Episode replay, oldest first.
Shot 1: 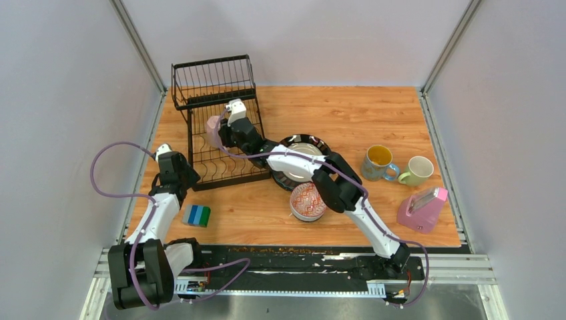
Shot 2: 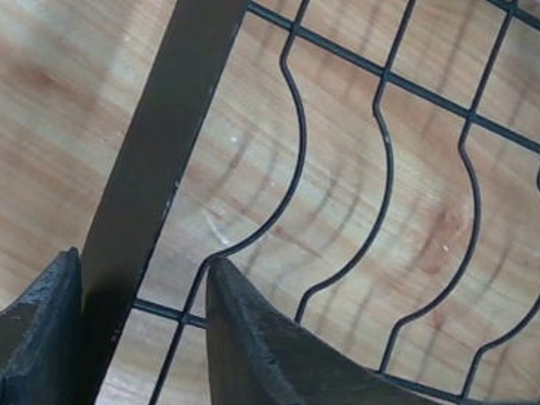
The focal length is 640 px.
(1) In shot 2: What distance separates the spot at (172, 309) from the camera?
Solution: 0.206 meters.
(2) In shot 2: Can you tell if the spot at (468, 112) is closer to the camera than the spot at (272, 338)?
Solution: No.
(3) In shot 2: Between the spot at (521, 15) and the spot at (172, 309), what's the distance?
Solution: 0.169 meters.
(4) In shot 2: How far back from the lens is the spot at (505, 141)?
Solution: 0.262 meters.
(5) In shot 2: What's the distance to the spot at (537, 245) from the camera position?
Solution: 0.276 meters.
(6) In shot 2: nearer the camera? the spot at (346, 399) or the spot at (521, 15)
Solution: The spot at (346, 399).
